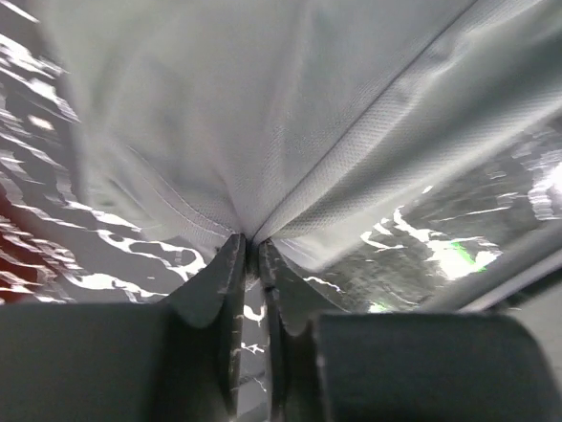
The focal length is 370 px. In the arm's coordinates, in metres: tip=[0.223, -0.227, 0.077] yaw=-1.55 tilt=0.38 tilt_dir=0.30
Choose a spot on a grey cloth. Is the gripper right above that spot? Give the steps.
Grey cloth: at (285, 101)
Going straight down, the gripper lands at: (266, 180)
Error right in the picture ≈ 0.009 m
Error up in the picture ≈ 0.041 m
Picture right, in the arm's axes = (cos(yaw), sin(yaw)) = (cos(-1.55), sin(-1.55)) = (0.021, -1.000)
Picture up, in the arm's axes = (-sin(yaw), cos(yaw)) = (1.000, 0.021)
Move = error right × picture right + error up × picture up = 0.009 × (0.021, -1.000) + 0.041 × (1.000, 0.021) = (0.041, -0.008) m
Target = tip + move = (0.223, -0.227) + (0.041, -0.008) = (0.264, -0.235) m
Distance to move = √(0.041² + (-0.008)²) = 0.042 m
Lined up (within 0.02 m)? 0.042 ≥ 0.02, so no
